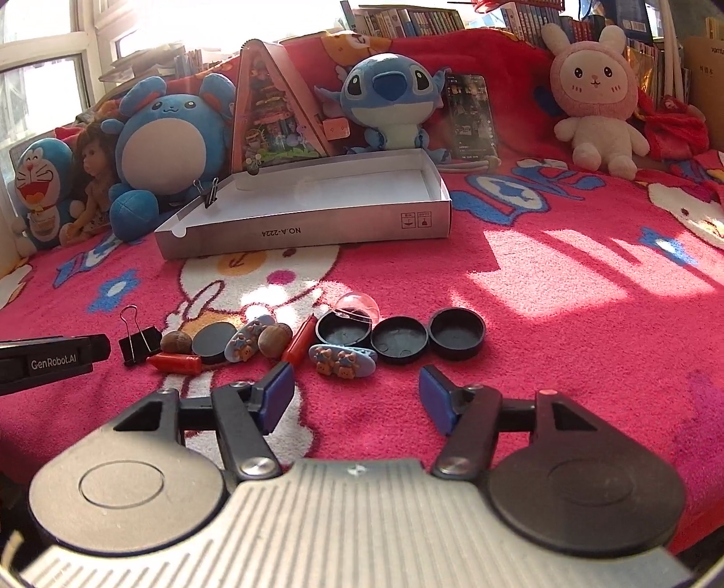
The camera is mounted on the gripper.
[request] I need to know if the spot at pixel (127,91) is closer than 0.4 metres to the camera.
[reply] no
[request] How far away does the spot at pixel (562,253) sit from the point where this was shot? Roughly is fine. Answer in a sentence.
[reply] The depth of the spot at pixel (562,253) is 0.25 metres.
[request] At what distance from the camera does the small clip seen at (211,195) appear? Roughly is fine. Answer in a sentence.
[reply] The camera's distance to the small clip seen at (211,195) comes out to 0.42 metres.
[request] How far away from the viewer does the spot at pixel (427,455) sit? Roughly is fine. Answer in a sentence.
[reply] From the viewpoint of this photo, the spot at pixel (427,455) is 0.14 metres away.
[request] In this image, is the spot at pixel (229,171) over 0.2 metres away from the camera?
[reply] yes
